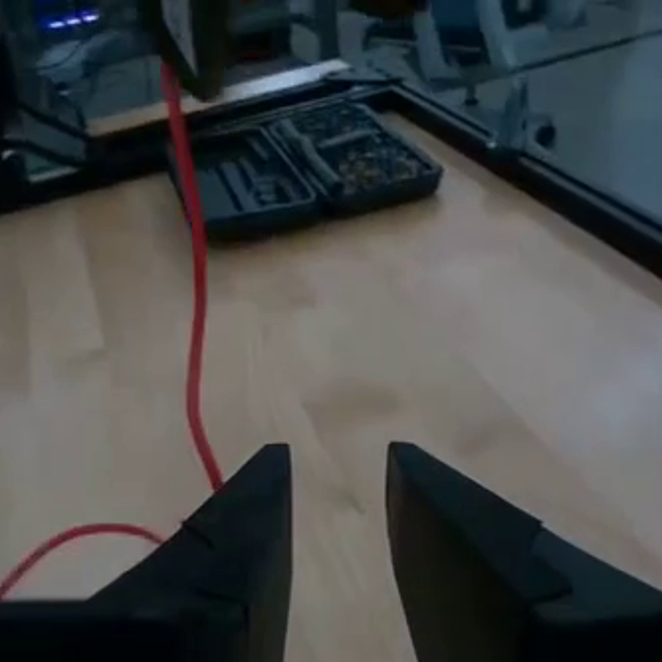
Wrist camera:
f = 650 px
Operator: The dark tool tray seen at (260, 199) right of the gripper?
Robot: No
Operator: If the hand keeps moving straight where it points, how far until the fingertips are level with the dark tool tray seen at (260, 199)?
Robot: 0.38m
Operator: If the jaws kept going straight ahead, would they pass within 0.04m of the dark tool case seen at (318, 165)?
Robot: Yes
